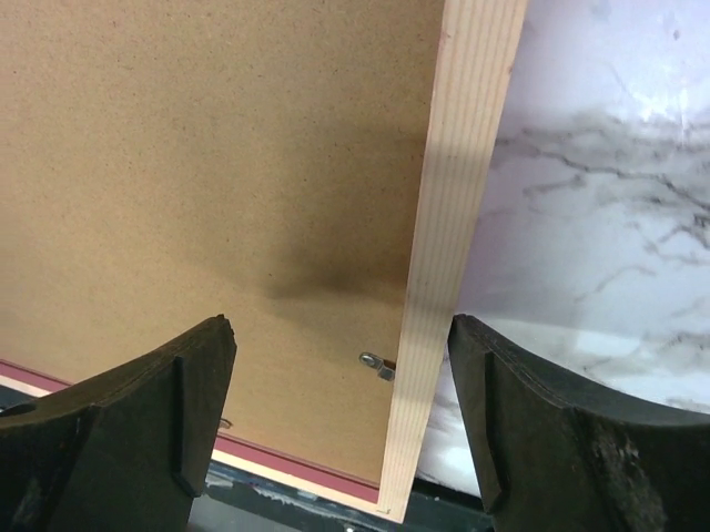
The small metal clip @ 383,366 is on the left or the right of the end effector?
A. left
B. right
B
